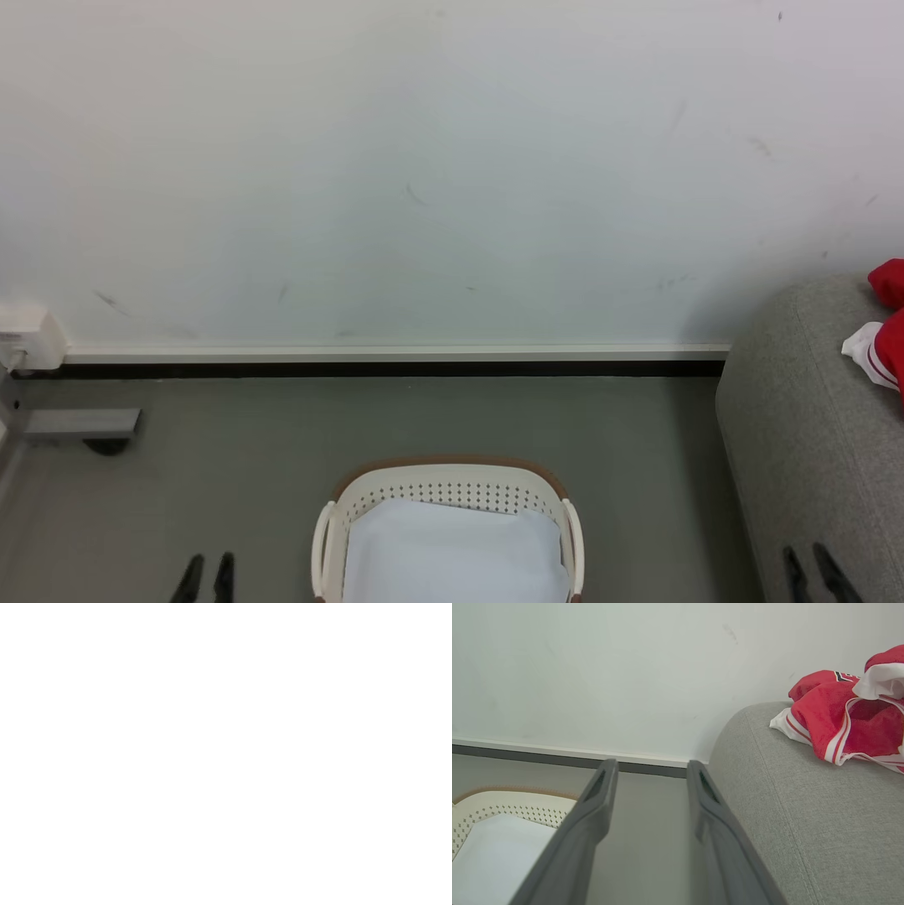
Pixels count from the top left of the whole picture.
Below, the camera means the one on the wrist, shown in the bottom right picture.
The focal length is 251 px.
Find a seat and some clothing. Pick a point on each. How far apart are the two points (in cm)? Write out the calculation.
Seat: pixel (814, 832), depth ≈ 24.6 cm
Clothing: pixel (885, 715), depth ≈ 28.5 cm
Gap across the image ≈ 16.8 cm
Depth gap = 28.5 − 24.6 = 3.9 cm
Distance = √(gap across the image² + depth gap²) = √(16.8² + 3.9²) = 17.2 cm
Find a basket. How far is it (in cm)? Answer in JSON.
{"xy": [483, 813], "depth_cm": 53.7}
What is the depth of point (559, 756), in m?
0.803
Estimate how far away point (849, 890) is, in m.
0.199
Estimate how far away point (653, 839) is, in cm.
61.5
